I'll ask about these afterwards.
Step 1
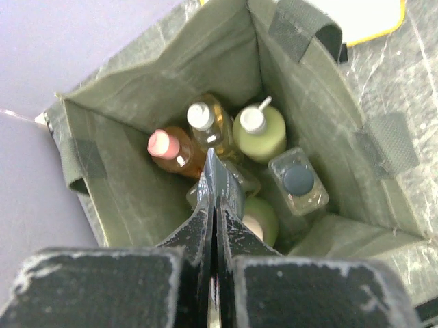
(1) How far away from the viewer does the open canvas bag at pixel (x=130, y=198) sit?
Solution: about 10.8 inches
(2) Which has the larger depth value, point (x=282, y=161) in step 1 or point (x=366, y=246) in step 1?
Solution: point (x=282, y=161) in step 1
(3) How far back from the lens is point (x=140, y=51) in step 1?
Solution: about 23.2 inches
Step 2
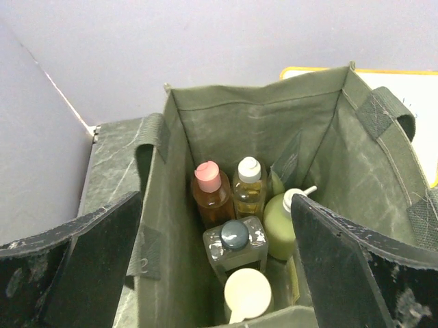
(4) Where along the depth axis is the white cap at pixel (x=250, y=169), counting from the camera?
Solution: about 14.1 inches
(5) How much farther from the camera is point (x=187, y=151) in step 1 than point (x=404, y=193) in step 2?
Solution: 5.4 inches
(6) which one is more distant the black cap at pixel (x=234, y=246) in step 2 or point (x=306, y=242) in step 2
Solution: the black cap at pixel (x=234, y=246) in step 2
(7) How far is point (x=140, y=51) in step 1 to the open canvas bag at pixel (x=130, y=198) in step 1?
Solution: about 17.1 inches
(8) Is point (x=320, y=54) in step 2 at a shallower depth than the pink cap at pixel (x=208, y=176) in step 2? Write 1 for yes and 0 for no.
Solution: 0
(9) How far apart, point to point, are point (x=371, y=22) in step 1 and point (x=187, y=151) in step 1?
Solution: about 14.4 inches
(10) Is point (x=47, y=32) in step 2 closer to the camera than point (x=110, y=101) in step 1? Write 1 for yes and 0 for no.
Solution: 0
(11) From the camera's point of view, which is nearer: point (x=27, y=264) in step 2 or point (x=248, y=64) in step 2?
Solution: point (x=27, y=264) in step 2
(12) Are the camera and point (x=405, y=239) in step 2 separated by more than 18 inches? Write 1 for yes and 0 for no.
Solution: 0
